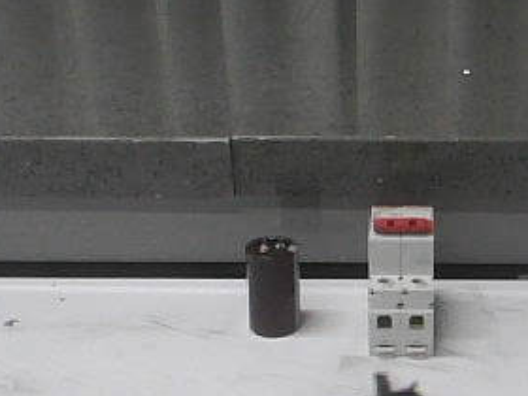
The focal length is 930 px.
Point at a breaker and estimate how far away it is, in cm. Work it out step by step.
Position in the image: (404, 281)
Opposite edges: (368, 280), (434, 280)
Span in the image = 434 - 368 = 66 px
True span ≈ 3.5 cm
Depth = focal length · true span / span in the image = 930 · 3.5 / 66 = 49.3 cm
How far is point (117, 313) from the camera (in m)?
0.559
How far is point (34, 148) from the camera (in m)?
0.568
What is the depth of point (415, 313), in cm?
49.5
